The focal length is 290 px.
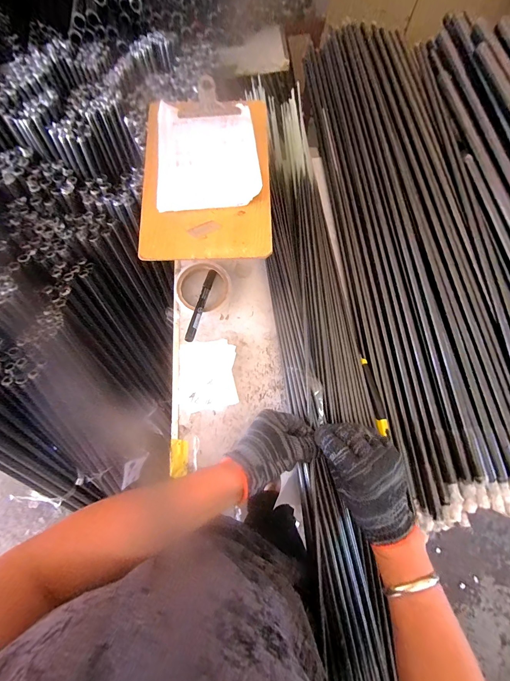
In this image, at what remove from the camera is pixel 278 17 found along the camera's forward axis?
63.7 centimetres

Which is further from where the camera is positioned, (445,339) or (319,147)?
(319,147)

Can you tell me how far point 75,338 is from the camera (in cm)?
64.4

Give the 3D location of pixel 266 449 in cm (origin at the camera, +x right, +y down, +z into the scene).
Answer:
(1.3, 12.8, 34.5)

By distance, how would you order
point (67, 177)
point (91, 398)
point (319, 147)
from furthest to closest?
1. point (91, 398)
2. point (67, 177)
3. point (319, 147)

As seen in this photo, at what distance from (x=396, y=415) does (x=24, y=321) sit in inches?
27.53

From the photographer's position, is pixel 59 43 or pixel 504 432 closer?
pixel 504 432

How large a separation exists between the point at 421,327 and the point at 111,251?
66.4 cm

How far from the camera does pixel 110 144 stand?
0.632 metres

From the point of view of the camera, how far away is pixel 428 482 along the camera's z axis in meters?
0.419

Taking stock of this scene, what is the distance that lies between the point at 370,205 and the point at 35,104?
0.710 m

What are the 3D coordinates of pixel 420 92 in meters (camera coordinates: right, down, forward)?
(0.332, -0.495, 0.590)

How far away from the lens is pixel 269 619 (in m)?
0.252

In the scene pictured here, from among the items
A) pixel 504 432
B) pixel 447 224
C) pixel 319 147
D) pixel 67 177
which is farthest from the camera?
pixel 67 177

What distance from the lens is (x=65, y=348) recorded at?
0.620m

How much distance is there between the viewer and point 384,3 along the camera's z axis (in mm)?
1384

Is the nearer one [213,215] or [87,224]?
[213,215]

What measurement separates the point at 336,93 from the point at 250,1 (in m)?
0.274

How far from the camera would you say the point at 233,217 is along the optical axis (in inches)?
17.35

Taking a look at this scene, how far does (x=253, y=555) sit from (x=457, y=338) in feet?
1.373

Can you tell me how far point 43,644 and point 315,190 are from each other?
2.076 feet

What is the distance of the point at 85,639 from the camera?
16.9cm

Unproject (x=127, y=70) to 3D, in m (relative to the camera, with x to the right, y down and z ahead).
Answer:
(-0.267, -0.564, 0.618)
